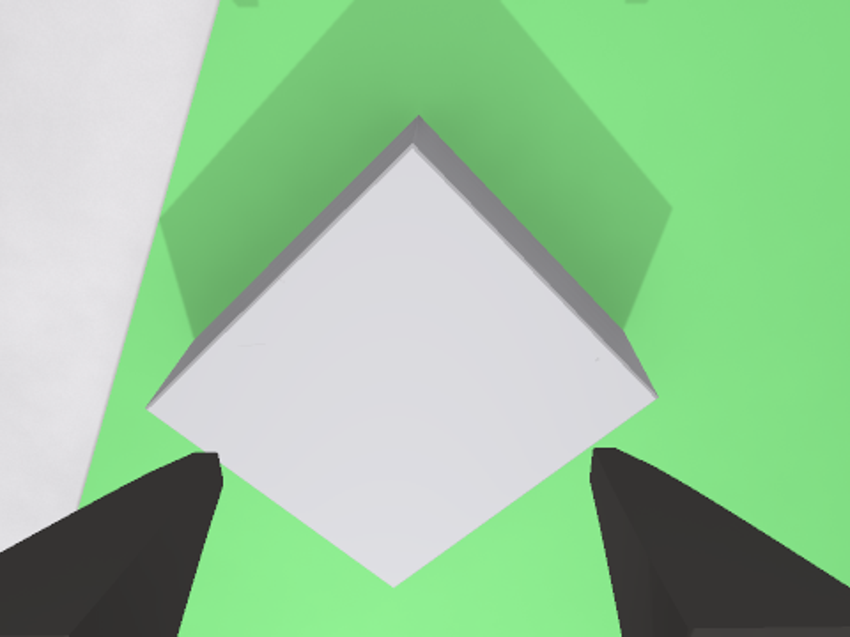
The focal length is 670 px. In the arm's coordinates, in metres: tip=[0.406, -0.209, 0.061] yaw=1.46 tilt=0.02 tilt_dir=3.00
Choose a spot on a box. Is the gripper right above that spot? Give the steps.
Box: pixel (406, 365)
Where the gripper would land: (413, 372)
Gap right in the picture ~ -0.002 m
Gap up in the picture ~ 0.003 m
Picture right, in the arm's axes = (cos(yaw), sin(yaw)) = (cos(1.46), sin(1.46)) = (0.111, 0.994)
Picture up, in the arm's axes = (-sin(yaw), cos(yaw)) = (-0.994, 0.111)
Move = gap right * picture right + gap up * picture up = -0.002 * (0.111, 0.994) + 0.003 * (-0.994, 0.111) = (-0.003, -0.002) m
Goal = tip + move = (0.406, -0.209) + (-0.003, -0.002) = (0.403, -0.211) m
Length of the move = sqrt((-0.003)**2 + (-0.002)**2) = 0.004 m
Lined up (within 0.02 m)? 0.004 < 0.02, so yes
